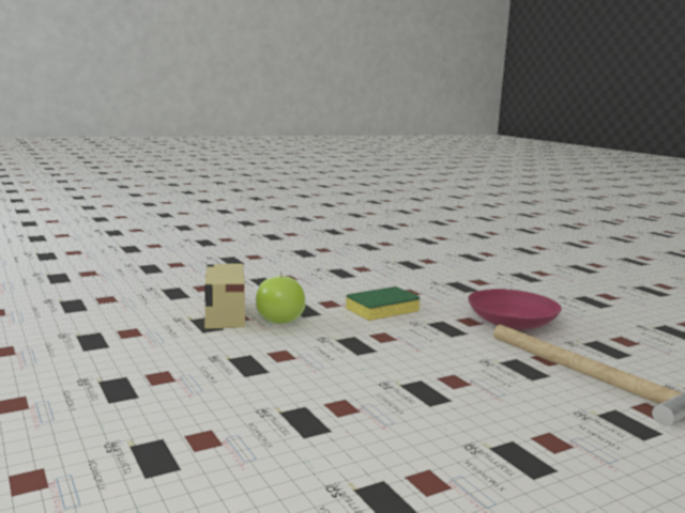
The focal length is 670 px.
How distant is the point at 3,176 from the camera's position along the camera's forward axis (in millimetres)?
2497

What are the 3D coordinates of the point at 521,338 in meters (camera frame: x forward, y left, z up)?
(1.039, -0.279, -0.127)

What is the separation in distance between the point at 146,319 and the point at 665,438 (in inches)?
31.07

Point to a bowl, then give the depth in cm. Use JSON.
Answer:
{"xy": [514, 307], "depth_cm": 122.0}

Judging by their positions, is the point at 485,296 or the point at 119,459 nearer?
the point at 119,459

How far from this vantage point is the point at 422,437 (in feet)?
2.552

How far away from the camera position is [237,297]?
42.50 inches

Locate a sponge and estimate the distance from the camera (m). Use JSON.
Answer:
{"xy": [382, 302], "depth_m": 1.159}

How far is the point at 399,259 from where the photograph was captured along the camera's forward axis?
1563 millimetres

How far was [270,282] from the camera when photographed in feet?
3.598

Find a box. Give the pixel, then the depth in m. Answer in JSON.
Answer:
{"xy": [225, 296], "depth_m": 1.076}

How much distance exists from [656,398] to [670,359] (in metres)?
0.191

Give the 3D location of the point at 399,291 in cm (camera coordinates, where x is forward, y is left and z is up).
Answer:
(122.8, -10.5, -6.4)

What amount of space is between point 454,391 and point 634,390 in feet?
0.794

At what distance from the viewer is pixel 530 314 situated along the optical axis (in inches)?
47.11

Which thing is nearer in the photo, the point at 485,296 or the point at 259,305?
the point at 259,305

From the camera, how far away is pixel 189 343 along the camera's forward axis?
1.022 m

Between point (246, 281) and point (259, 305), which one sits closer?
point (259, 305)

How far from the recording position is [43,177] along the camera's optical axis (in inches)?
98.82

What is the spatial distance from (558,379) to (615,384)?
2.99 inches
